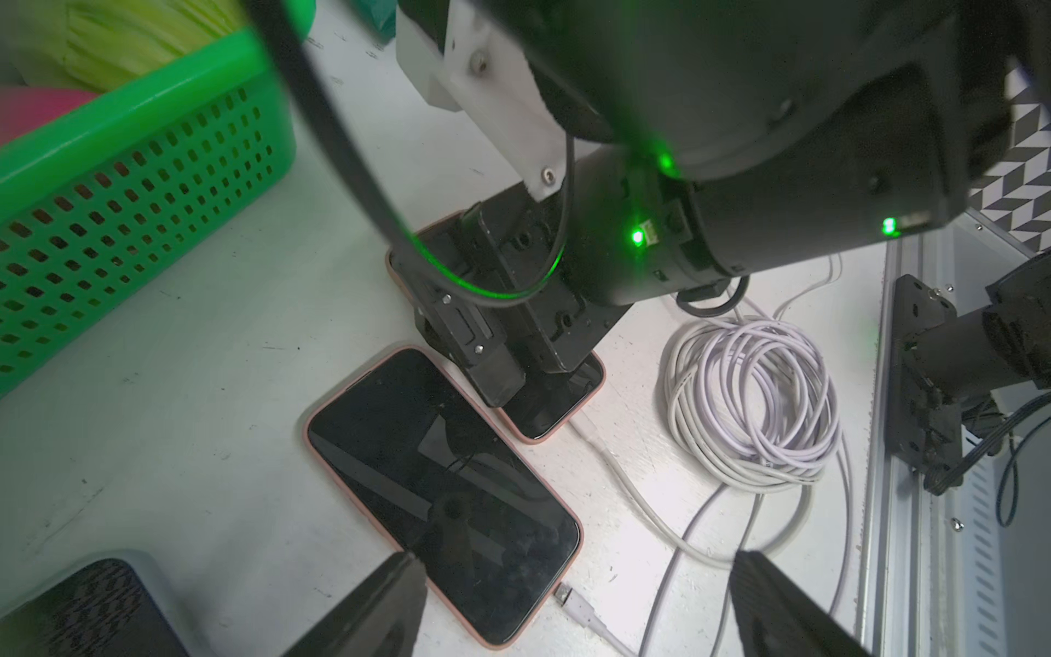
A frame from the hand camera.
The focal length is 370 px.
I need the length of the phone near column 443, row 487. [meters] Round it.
0.15

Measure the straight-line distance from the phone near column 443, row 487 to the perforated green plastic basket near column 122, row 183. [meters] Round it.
0.19

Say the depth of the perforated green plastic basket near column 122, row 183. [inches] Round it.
6

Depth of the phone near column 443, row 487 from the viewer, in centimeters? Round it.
20

